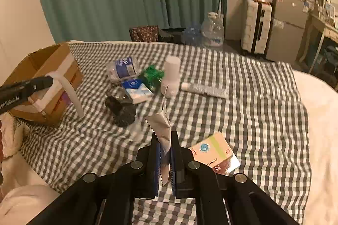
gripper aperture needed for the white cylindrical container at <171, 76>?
1.5 inches
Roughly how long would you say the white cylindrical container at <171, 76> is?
3.9 inches
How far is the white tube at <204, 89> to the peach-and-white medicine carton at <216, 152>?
6.4 inches
